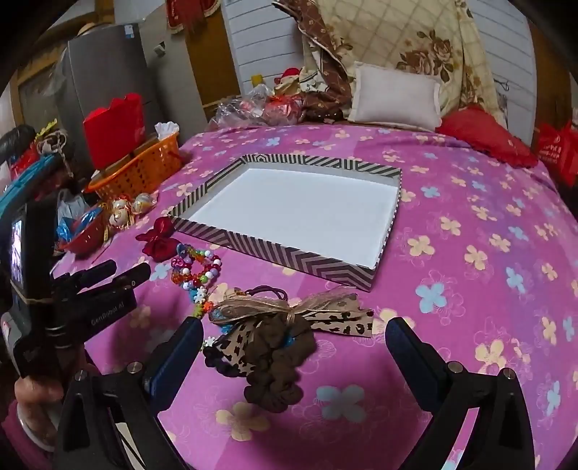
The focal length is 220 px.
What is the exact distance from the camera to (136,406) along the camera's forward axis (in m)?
0.04

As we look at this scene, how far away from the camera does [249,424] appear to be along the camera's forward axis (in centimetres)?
14.4

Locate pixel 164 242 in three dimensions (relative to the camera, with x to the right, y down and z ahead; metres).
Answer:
(-0.199, -0.024, 0.312)

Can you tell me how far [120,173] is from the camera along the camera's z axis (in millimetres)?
402

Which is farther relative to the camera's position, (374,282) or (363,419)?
(374,282)

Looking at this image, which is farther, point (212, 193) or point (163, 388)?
point (212, 193)

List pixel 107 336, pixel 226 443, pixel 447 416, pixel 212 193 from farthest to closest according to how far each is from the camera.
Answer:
pixel 212 193
pixel 107 336
pixel 226 443
pixel 447 416

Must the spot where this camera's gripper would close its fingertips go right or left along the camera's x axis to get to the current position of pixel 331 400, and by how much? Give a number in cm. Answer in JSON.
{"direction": "right", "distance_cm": 3.1}

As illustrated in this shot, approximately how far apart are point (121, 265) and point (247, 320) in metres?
0.30

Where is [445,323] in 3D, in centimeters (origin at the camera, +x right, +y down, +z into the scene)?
(15.1, 6.5, 17.2)

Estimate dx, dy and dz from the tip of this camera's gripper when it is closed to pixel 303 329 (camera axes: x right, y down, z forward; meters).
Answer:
(0.009, 0.023, 0.048)

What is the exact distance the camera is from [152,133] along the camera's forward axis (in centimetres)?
54.7

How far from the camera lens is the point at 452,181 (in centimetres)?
34.1

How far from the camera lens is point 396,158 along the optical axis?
42.6cm

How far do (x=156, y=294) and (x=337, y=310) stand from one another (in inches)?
9.23

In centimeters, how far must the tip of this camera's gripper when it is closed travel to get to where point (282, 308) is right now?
5.2

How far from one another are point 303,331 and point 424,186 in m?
0.34

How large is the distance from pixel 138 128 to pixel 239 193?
0.44 metres

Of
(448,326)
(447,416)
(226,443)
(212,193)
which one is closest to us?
(447,416)

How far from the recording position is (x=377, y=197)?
0.32 meters

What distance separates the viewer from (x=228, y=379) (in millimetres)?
174

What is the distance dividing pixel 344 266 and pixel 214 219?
241 mm

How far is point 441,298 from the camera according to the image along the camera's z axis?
192 mm

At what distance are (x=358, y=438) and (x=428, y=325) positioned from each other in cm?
12.1

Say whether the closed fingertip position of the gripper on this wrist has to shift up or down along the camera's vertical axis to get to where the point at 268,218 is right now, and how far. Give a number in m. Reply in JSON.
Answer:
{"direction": "up", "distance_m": 0.094}

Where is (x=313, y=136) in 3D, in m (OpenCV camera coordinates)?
(0.067, -0.355, 0.588)
